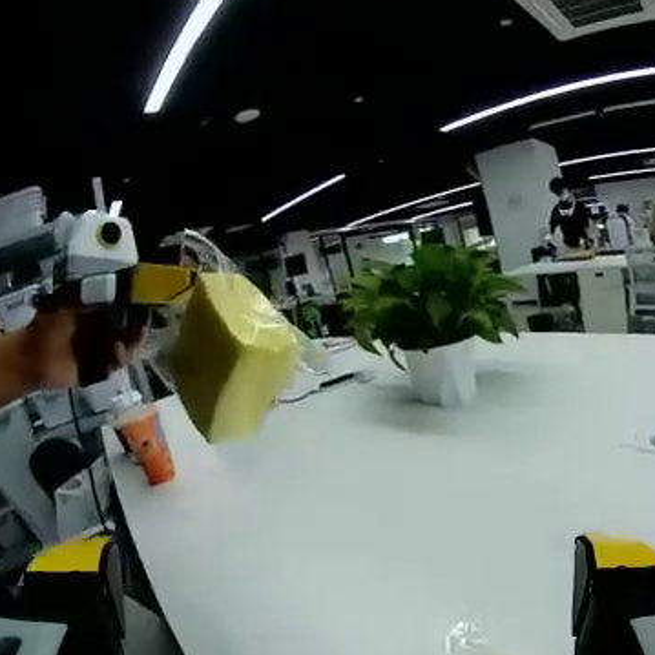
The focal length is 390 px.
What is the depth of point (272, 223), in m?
5.685
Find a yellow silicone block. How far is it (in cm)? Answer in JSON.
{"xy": [232, 358], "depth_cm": 19.9}
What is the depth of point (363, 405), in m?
0.899
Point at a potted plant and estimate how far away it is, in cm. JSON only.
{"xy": [424, 307], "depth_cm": 69.5}
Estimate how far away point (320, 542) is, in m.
0.454
